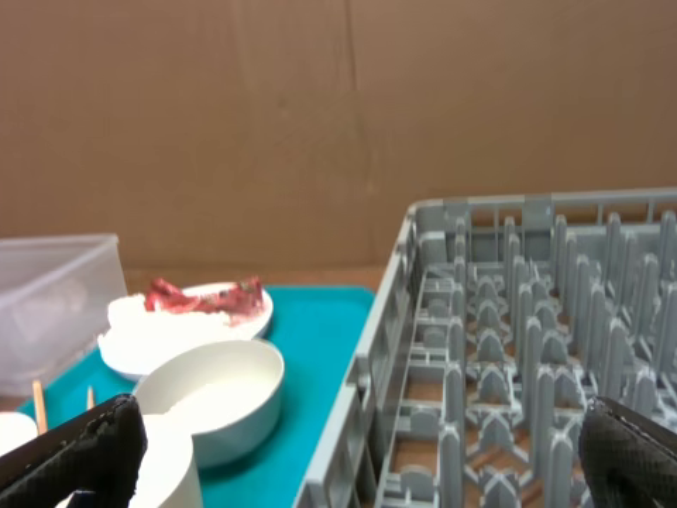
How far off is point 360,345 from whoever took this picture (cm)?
29.5 centimetres.

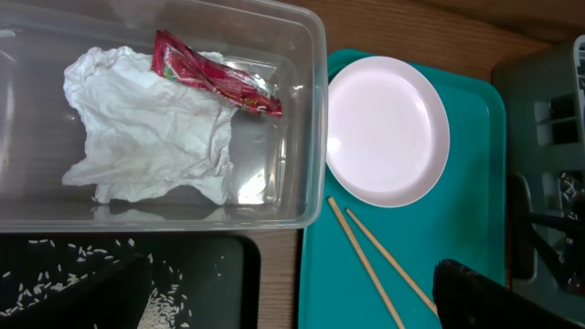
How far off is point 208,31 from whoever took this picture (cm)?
29.9 centimetres.

